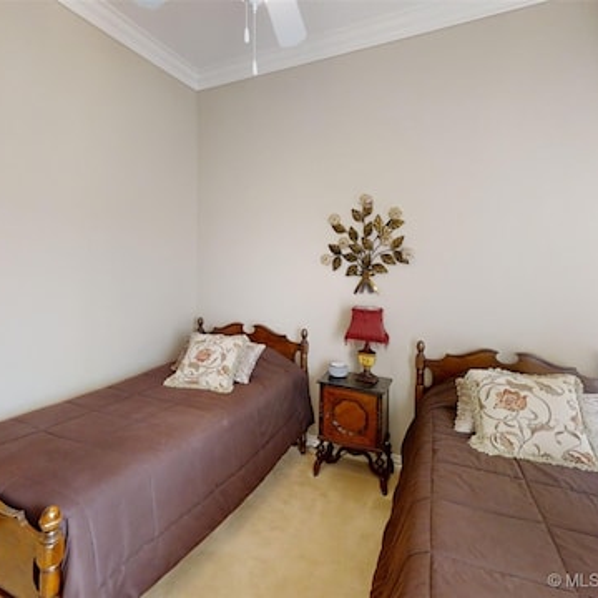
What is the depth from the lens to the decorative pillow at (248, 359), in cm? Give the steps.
Edge pixels: (256, 342), (236, 383)
Actual span across the view: about 33.5 cm
Apparent span = sqrt((256 - 236)^2 + (383 - 342)^2) = 46 px
Focal length: about 400 px
Depth = focal length * actual span / apparent span = 400 * 33.5 / 46 = 291.3 cm
